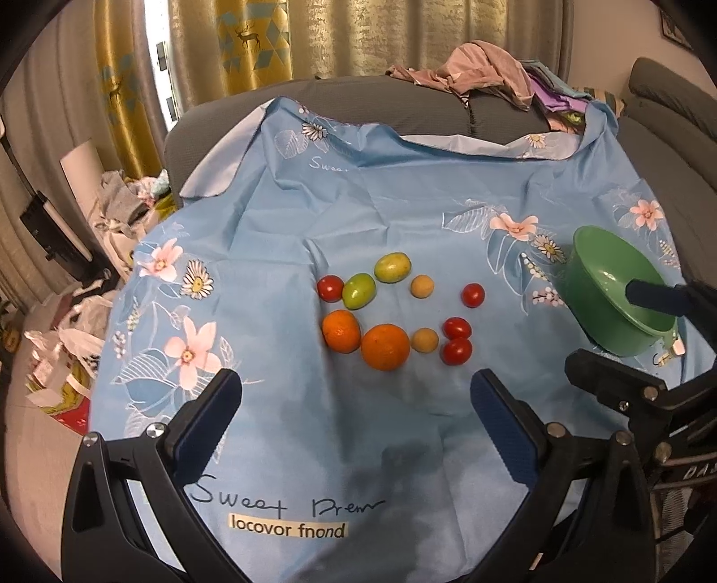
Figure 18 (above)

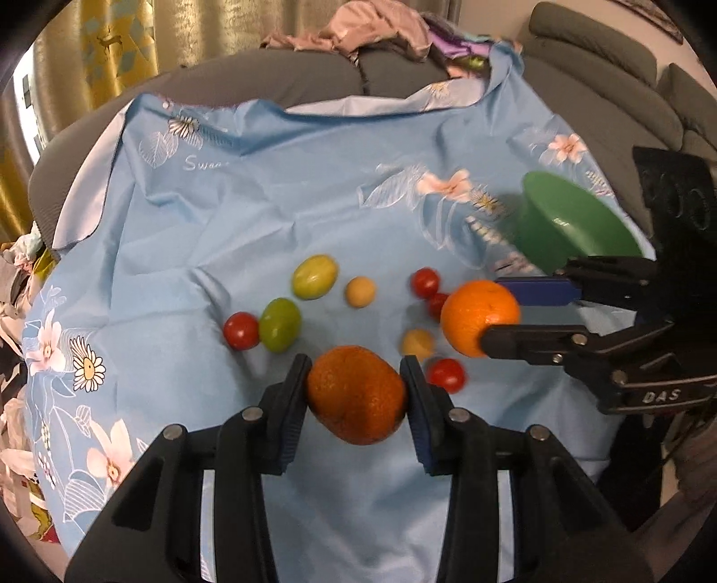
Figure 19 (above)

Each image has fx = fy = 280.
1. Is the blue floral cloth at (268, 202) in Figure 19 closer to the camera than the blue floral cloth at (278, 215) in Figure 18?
Yes.
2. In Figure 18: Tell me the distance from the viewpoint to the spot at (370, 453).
Approximately 0.183 meters.
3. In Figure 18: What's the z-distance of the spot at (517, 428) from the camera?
Approximately 0.068 meters.
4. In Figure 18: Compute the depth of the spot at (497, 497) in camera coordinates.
Approximately 0.158 meters.
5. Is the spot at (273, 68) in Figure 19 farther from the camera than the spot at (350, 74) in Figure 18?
No.
